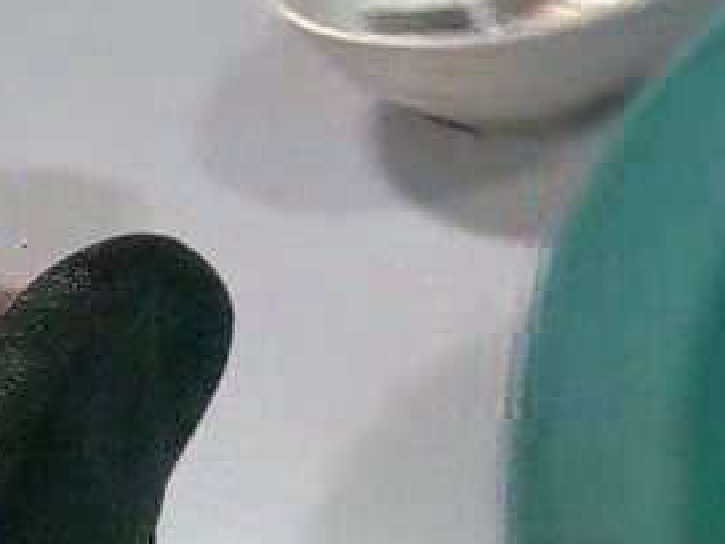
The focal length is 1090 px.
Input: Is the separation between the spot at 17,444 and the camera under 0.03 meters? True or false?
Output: False.
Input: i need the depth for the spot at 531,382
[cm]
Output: About 14.7 centimeters from the camera.
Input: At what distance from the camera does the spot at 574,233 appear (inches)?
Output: About 6.2 inches from the camera.
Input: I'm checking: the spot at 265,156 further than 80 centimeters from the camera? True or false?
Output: False.
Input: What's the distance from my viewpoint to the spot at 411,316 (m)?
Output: It's 0.312 meters away.
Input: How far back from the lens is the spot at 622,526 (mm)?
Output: Approximately 143 millimeters.
